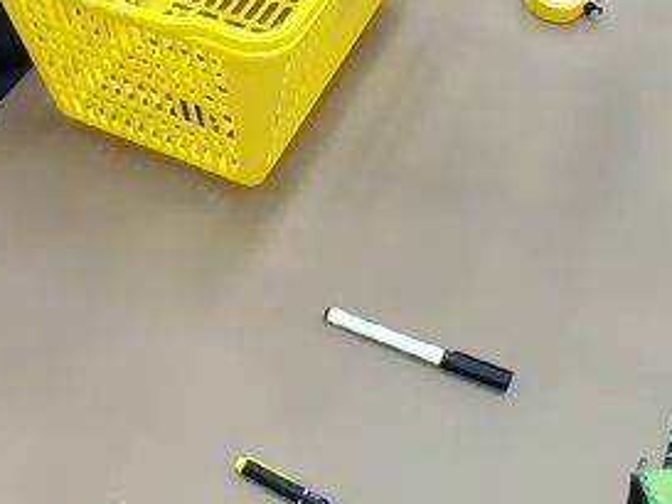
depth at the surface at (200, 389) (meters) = 0.59
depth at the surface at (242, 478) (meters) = 0.55
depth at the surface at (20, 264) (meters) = 0.63
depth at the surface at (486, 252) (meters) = 0.66
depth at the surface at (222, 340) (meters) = 0.61
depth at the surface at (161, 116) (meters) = 0.64
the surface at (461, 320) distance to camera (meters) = 0.63
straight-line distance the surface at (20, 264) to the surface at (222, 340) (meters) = 0.17
